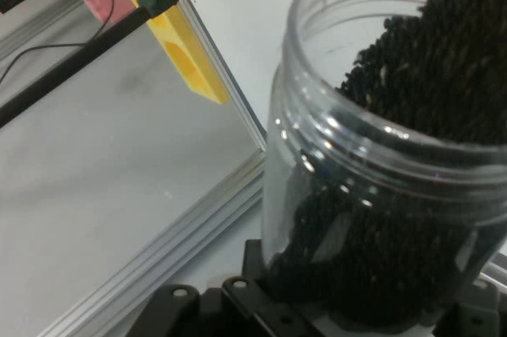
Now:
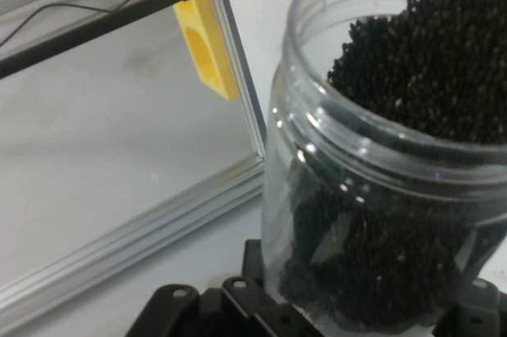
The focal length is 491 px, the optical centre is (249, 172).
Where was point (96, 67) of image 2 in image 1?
[90, 98]
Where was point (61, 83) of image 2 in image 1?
[59, 121]
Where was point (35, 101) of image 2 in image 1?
[38, 144]
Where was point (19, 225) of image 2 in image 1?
[46, 269]
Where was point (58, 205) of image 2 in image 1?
[79, 241]
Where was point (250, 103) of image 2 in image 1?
[242, 103]
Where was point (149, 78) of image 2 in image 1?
[142, 98]
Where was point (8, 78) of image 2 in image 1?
[8, 128]
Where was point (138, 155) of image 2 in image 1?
[147, 176]
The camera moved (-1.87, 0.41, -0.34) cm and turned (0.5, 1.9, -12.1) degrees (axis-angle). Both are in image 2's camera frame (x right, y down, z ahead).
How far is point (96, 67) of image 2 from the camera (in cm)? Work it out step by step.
In image 1: (90, 98)
Lens distortion: small
Corrected for the turn = (90, 98) rotated by (-0.5, -1.9, 12.1) degrees = (91, 68)
Disparity in x = 91 - 96 = -5 px, too small to triangulate
Depth ≈ 175.1 cm
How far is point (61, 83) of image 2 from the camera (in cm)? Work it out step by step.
In image 1: (59, 121)
Lens distortion: small
Corrected for the turn = (59, 121) rotated by (-0.5, -1.9, 12.1) degrees = (55, 84)
Disparity in x = 55 - 61 = -6 px, too small to triangulate
Depth ≈ 170.7 cm
